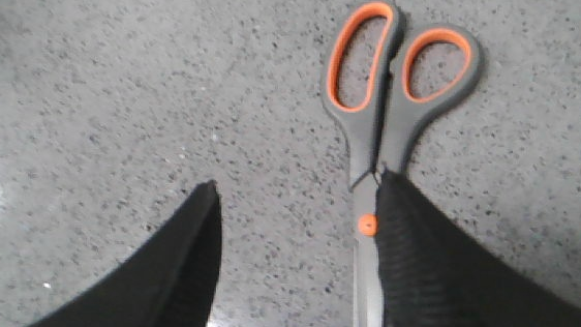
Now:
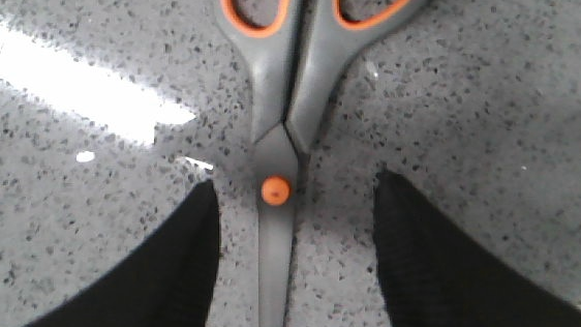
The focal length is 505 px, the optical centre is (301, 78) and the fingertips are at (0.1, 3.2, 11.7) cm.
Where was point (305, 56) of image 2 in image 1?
[386, 123]
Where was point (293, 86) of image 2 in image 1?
[379, 145]
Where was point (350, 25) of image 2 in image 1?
[416, 99]
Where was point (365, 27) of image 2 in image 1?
[427, 100]
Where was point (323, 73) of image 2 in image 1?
[399, 132]
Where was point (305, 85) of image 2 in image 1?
[386, 141]
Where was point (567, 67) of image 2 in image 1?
out of view
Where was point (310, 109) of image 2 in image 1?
[391, 158]
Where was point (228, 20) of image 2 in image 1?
[333, 103]
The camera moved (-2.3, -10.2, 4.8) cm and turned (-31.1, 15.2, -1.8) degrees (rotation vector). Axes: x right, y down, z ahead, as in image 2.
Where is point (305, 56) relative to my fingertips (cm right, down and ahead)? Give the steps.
Match in image 1: (386, 123)
Lens distortion: small
Corrected for the turn = (386, 123) rotated by (31.1, -15.2, 1.8) degrees = (253, -168)
Parallax in y = -168 − 56 = -224 px
Pixels from centre = -168 − 78 = -246 px
Depth = (focal length × move down − pixels from centre × move ahead) / parallax = (505 × (-10.2) − (-246) × 4.8) / (-224) = (-5151 − (-1180.8)) / (-224) = -3970.2 / (-224) = 17.7 cm
Right of the camera = (x − centre x) × depth / focal length = (305 − 301) × 17.7 / 505 = 0.1 cm
Down from the camera = (y − centre y) × depth / focal length = (56 − 78) × 17.7 / 505 = -0.8 cm
From the fingertips = (right, down, depth) − fingertips = (0.1, -0.8, 17.7) − (0.1, 3.2, 11.7) = (0.0, -4.0, 6.0) cm
Between the fingers? no
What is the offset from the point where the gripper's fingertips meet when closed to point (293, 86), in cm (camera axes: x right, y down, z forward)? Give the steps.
Match in image 1: (379, 145)
Lens distortion: small
Corrected for the turn = (379, 145) rotated by (31.1, -15.2, 1.8) degrees = (244, -143)
Parallax in y = -143 − 86 = -229 px
Pixels from centre = -143 − 78 = -221 px
Depth = (focal length × move down − pixels from centre × move ahead) / parallax = (505 × (-10.2) − (-221) × 4.8) / (-229) = (-5151 − (-1060.8)) / (-229) = -4090.2 / (-229) = 17.9 cm
Right of the camera = (x − centre x) × depth / focal length = (293 − 301) × 17.9 / 505 = -0.3 cm
Down from the camera = (y − centre y) × depth / focal length = (86 − 78) × 17.9 / 505 = 0.3 cm
From the fingertips = (right, down, depth) − fingertips = (-0.3, 0.3, 17.9) − (0.1, 3.2, 11.7) = (-0.4, -2.9, 6.2) cm
Between the fingers? no
